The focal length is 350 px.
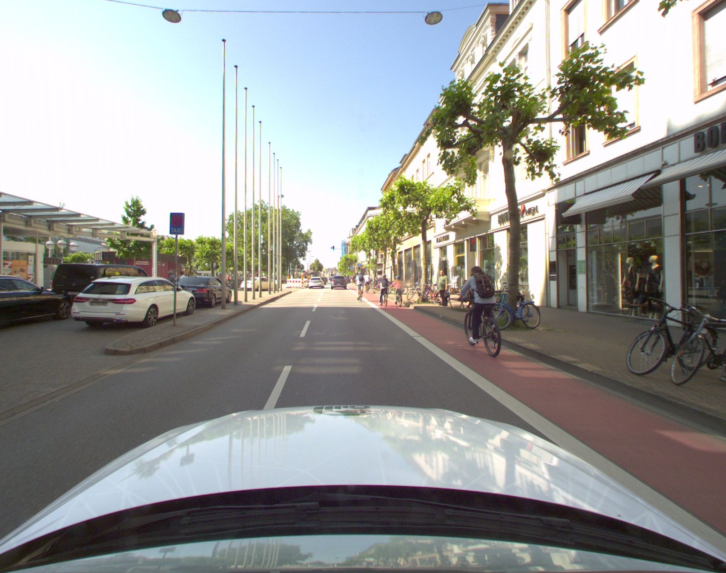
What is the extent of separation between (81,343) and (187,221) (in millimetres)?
4049

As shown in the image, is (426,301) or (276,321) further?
(426,301)

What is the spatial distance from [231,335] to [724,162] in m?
12.0

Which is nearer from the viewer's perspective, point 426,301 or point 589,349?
point 589,349

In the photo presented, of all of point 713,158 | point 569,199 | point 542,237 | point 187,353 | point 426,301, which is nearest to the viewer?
point 187,353

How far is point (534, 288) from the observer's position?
671 inches

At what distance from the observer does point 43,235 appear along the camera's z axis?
16.6 m

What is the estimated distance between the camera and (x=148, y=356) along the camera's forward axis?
268 inches

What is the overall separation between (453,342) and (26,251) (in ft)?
63.5

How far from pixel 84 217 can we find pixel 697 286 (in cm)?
2449

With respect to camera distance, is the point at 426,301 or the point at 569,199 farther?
the point at 426,301

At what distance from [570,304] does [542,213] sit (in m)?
4.14

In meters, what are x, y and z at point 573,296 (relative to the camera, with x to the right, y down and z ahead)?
(8.77, 0.40, 15.47)

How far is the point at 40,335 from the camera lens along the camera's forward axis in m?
8.27

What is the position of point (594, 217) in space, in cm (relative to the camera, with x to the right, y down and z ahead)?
(855, -255, 1365)

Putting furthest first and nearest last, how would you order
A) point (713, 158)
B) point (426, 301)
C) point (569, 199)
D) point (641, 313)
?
point (426, 301), point (569, 199), point (641, 313), point (713, 158)

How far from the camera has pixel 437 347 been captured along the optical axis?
7.66 metres

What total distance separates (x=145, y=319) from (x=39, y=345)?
2.67m

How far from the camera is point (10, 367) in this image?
18.2 feet

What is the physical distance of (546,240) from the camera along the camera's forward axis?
52.6 feet

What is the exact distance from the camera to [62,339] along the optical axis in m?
7.90

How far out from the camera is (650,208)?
13880 mm

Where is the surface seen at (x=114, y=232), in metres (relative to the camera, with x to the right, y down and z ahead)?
(-16.00, -3.41, 21.11)
